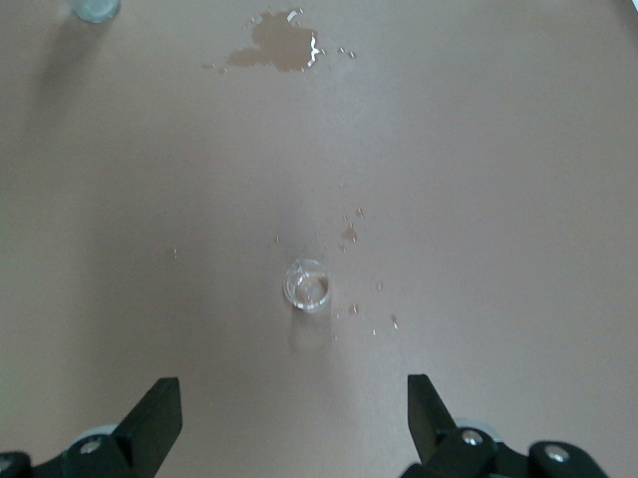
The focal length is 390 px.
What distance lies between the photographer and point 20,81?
587 mm

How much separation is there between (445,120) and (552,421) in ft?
1.248

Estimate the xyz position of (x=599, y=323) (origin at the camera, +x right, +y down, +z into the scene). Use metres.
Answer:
(0.314, 0.093, 0.430)

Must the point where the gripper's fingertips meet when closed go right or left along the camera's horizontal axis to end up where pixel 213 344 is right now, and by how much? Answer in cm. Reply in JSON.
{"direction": "left", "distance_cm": 11.5}

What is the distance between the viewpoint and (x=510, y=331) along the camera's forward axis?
0.434 metres

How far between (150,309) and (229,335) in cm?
10.6

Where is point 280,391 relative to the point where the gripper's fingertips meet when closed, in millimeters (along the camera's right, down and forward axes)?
(-35, 110, 267)

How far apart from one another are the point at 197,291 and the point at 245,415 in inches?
6.12

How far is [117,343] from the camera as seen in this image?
1.506 feet

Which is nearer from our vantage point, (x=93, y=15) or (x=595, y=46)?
(x=595, y=46)

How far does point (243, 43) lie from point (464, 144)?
0.360 m

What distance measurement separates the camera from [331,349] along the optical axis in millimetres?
442

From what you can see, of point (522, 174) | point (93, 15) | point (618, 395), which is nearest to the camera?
point (618, 395)

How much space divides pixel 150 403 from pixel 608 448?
47.0cm

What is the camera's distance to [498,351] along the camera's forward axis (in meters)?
0.429

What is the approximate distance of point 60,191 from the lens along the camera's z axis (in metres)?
0.526

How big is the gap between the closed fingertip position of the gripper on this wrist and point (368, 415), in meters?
0.293

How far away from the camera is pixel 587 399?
0.408m

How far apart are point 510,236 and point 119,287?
48.8 centimetres

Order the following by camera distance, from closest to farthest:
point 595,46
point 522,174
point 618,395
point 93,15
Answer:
1. point 618,395
2. point 522,174
3. point 595,46
4. point 93,15

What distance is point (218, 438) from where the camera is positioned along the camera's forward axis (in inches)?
16.56

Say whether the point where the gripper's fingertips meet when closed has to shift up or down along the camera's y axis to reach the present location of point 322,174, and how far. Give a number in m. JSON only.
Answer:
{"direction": "up", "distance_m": 0.146}

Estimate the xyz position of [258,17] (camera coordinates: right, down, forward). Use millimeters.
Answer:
(-98, -348, 596)

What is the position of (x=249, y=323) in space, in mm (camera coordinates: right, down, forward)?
(-85, 98, 456)

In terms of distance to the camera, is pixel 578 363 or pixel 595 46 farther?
pixel 595 46

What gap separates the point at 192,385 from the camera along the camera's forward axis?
0.439 metres

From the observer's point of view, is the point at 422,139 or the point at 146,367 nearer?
the point at 146,367
